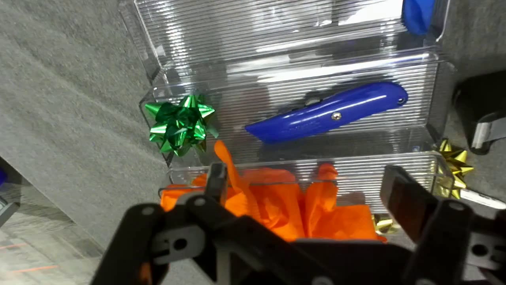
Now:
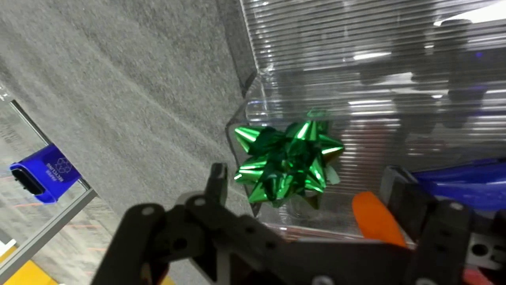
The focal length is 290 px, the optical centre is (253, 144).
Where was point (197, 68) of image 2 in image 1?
[116, 67]
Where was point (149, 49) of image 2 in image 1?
[76, 54]
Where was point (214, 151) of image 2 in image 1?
[137, 130]
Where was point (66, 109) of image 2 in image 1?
out of view
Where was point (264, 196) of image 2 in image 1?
[170, 147]
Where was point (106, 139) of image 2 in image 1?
[39, 131]
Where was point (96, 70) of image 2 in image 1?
[28, 72]
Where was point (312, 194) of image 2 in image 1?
[200, 141]
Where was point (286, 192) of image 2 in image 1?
[183, 142]
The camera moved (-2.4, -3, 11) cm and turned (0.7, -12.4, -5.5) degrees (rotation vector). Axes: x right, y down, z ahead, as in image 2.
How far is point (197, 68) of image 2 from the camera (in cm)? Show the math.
Same point in image 1: (116, 67)
Lens distortion: small
With the camera's turn undone = (116, 67) rotated by (-0.7, 12.4, 5.5) degrees = (194, 67)
Parallax in x = 194 - 197 = -3 px, too small to triangulate
Estimated depth ~ 23.5 cm
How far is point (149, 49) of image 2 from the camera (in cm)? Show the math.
Same point in image 1: (76, 54)
Lens distortion: small
With the camera's turn undone = (76, 54) rotated by (-0.7, 12.4, 5.5) degrees = (162, 54)
Parallax in x = 162 - 149 = 13 px
Pixels from centre = 162 - 253 = -91 px
Depth = (focal length * move right - pixels from centre * move ahead) / parallax = (290 * (-2.4) - (-91) * 11) / 13 = (-696 - (-1001)) / 13 = 305 / 13 = 23.5 cm
